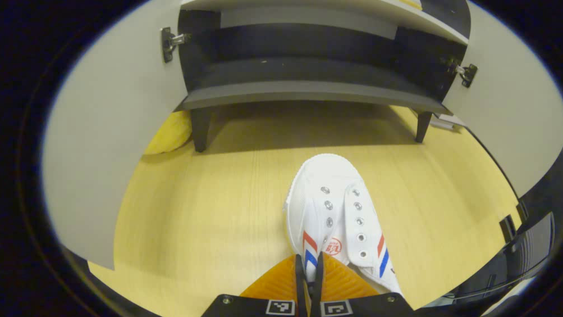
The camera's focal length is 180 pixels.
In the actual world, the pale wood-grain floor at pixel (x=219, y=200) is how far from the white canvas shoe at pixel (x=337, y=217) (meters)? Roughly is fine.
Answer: 0.15 m
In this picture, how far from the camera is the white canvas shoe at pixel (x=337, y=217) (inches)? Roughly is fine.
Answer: 5 in
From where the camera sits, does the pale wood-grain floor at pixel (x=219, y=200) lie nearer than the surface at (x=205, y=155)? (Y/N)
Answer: Y
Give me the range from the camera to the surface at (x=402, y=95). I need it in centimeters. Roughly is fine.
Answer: 21 cm
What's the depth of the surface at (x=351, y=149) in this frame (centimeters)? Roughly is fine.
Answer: 27 cm
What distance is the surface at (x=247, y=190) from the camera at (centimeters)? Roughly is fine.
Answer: 23 cm
